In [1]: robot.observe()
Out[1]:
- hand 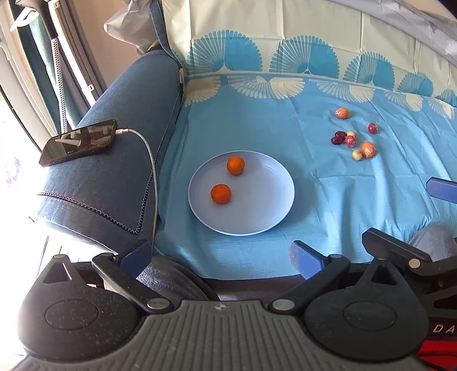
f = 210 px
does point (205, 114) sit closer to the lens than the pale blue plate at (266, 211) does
no
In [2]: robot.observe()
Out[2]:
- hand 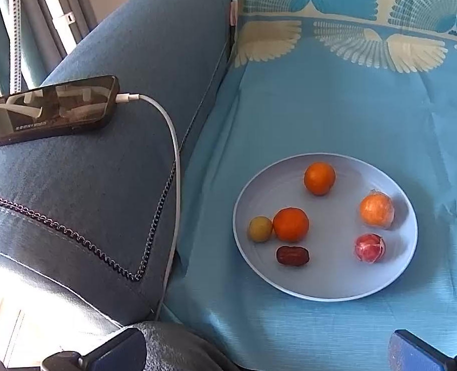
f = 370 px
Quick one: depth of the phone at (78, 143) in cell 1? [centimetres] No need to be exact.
31 centimetres
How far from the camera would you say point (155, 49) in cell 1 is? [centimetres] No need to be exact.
65 centimetres
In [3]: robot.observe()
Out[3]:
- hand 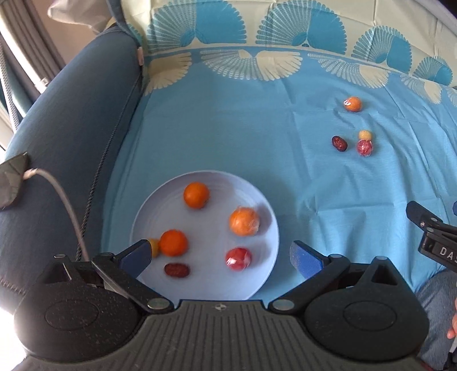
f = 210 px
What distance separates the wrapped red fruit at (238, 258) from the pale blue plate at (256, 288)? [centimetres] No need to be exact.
4 centimetres
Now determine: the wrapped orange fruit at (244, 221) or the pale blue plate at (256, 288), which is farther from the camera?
the wrapped orange fruit
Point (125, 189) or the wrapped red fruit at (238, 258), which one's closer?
the wrapped red fruit at (238, 258)
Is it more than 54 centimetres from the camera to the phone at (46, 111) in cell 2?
no
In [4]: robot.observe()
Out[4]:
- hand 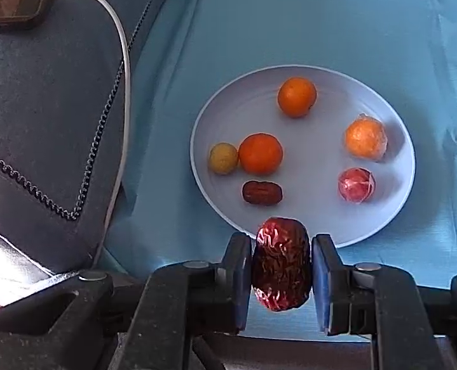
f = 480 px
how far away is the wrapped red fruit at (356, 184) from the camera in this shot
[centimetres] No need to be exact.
39 centimetres
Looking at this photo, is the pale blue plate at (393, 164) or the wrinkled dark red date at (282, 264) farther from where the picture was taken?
the pale blue plate
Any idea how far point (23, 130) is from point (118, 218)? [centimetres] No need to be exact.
12 centimetres
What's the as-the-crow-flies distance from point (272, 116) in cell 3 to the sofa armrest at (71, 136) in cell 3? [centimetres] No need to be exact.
36 centimetres
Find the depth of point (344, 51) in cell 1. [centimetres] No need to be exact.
57 centimetres
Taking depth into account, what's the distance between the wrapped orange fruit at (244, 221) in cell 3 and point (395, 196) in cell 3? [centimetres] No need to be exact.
28 centimetres
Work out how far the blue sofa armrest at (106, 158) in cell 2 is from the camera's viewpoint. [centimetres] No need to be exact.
33 centimetres
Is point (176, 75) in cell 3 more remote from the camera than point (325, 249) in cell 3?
yes
